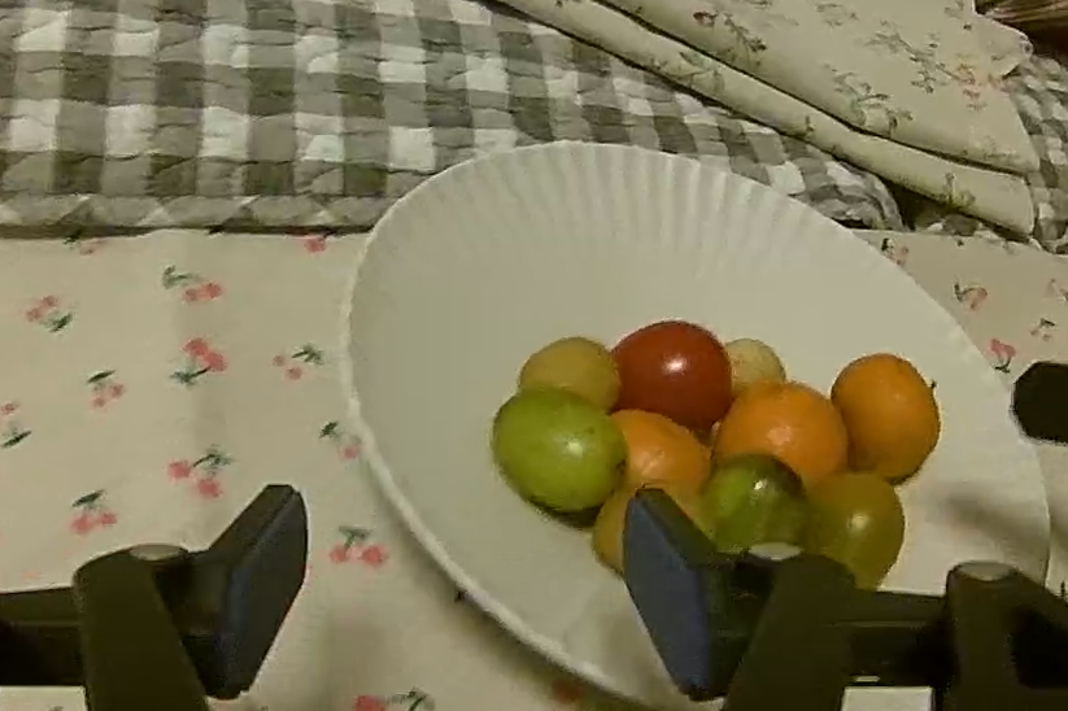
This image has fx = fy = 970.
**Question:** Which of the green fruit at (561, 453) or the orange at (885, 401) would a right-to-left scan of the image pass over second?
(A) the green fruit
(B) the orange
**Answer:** A

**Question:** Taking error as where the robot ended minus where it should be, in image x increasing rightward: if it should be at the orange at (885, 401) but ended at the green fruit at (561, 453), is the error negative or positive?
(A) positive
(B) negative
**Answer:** B

